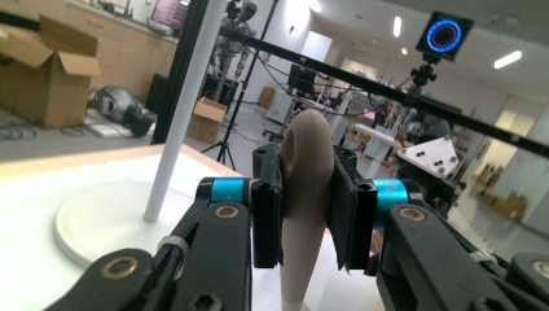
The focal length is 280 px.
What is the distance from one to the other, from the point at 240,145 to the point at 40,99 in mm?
1809

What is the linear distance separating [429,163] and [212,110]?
2.59 meters

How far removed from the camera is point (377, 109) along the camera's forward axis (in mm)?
4041

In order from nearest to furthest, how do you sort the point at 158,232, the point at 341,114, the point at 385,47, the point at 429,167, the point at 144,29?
the point at 429,167, the point at 158,232, the point at 144,29, the point at 341,114, the point at 385,47

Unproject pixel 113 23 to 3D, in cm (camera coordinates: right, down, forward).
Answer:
(-145.5, -118.8, 251.7)

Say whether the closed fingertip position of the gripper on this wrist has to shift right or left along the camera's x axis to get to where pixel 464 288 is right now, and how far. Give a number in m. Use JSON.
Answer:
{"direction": "right", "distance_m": 0.024}

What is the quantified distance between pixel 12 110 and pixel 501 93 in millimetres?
6219

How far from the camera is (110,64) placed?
2642 millimetres

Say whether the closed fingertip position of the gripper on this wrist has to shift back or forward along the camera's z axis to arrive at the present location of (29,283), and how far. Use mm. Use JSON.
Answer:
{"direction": "forward", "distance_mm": 139}

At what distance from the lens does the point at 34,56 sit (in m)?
1.67

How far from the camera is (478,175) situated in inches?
205.02

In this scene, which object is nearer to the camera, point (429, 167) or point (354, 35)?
point (429, 167)

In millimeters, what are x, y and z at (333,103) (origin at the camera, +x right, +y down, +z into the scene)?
(874, -779, 4171)

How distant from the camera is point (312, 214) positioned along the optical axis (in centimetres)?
9.4

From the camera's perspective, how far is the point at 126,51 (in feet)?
8.98

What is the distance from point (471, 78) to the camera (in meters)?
4.70

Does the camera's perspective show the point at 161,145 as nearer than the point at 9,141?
Yes

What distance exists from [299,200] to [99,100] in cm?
259.2

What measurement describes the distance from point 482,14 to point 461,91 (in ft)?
4.41

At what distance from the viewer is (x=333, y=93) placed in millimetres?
4185

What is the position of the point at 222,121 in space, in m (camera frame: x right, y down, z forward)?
(-0.509, -0.334, 2.733)

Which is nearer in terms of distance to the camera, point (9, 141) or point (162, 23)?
point (9, 141)

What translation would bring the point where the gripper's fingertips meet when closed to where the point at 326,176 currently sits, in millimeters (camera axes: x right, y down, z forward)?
(8, 0, -22)

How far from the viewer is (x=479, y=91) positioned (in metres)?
4.71

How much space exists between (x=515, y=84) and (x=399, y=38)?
203.6cm

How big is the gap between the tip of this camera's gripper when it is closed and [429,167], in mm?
218

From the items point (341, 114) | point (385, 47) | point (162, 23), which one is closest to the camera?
point (162, 23)
